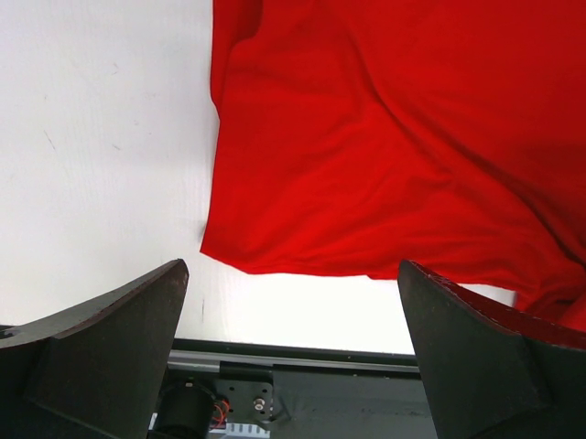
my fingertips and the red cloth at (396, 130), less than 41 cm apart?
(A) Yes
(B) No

A

